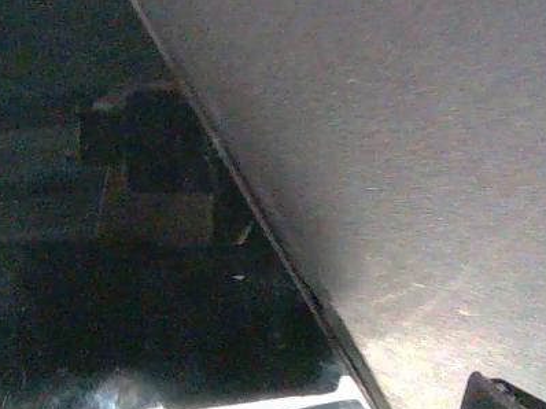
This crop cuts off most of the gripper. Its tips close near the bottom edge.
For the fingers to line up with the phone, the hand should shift 4 centimetres left.
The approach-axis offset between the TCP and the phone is 3 centimetres.
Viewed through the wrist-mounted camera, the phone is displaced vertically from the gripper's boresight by 4 centimetres up.
